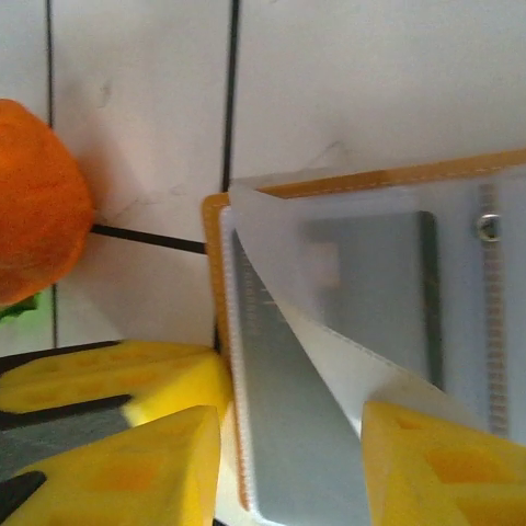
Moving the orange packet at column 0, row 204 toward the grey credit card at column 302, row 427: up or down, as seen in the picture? down
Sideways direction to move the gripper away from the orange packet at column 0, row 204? right
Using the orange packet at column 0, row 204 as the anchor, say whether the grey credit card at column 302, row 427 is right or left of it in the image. right
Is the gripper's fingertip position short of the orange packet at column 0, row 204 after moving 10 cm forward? no
